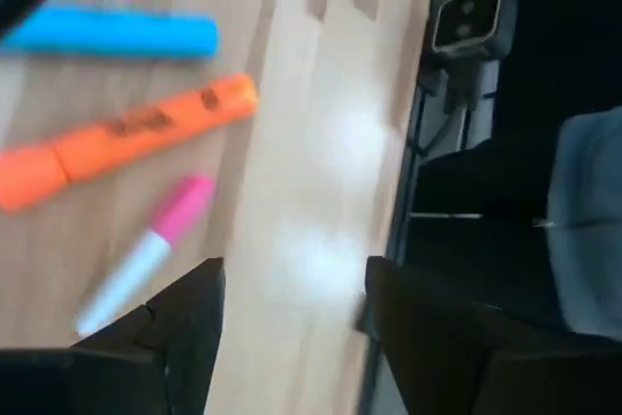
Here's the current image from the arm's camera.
<question>To reach the orange marker near (114, 138) from the image centre, should the gripper move towards or away from the image's left edge?
[A] towards
[B] away from</question>
<answer>A</answer>
<question>Compared with panning right, does panning the camera left carry less or more chance of the pink-and-white marker near (142, 256) blocking the middle of the view?
[A] less
[B] more</question>
<answer>B</answer>
